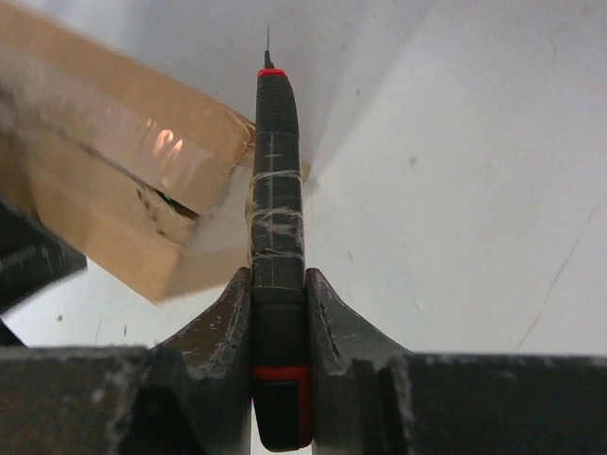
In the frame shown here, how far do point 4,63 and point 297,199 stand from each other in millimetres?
188

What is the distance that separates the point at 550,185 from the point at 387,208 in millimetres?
100

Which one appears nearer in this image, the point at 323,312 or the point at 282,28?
the point at 323,312

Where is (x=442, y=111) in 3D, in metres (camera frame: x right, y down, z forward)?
(0.092, -0.077, 0.275)

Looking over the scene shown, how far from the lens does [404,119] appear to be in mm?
280

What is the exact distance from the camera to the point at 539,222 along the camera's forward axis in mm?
262

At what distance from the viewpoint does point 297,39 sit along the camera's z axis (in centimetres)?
29.7

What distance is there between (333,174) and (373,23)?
0.108 metres

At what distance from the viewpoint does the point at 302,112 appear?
29.7 centimetres

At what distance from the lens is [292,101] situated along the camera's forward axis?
162mm

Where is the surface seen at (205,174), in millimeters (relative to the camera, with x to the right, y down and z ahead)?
(-44, -23, 179)

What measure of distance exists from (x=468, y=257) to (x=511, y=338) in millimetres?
58

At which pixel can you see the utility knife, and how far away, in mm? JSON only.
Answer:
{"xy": [275, 190], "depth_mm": 135}

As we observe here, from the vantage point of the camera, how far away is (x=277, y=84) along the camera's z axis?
0.165m

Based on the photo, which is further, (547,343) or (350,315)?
(547,343)

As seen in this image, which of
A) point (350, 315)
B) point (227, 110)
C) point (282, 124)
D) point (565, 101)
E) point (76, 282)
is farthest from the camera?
point (76, 282)

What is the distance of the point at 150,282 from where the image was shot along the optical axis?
0.613 feet

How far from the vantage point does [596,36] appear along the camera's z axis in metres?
0.255
